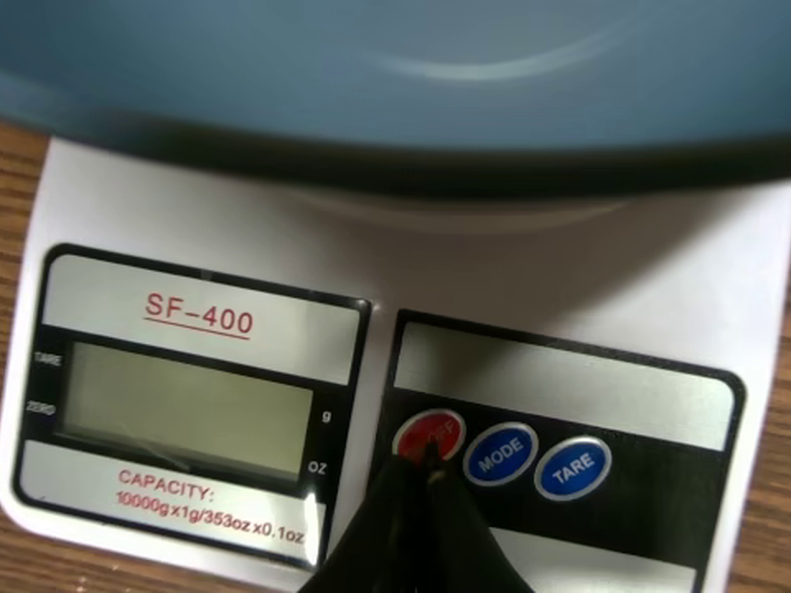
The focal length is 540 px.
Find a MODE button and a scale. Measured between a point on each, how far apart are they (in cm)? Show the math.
MODE button: at (500, 452), depth ≈ 10.5 cm
Scale: at (112, 208), depth ≈ 10.9 cm
Offset in the image plane ≈ 9.2 cm
Depth offset = 10.9 - 10.5 = 0.4 cm
Distance = √(offset in the image plane² + depth offset²) = √(9.2² + 0.4²) = 9.2 cm
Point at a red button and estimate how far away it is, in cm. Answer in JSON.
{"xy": [429, 432], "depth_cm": 10.5}
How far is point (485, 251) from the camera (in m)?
0.104
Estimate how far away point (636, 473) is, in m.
0.103
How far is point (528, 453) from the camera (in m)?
0.104
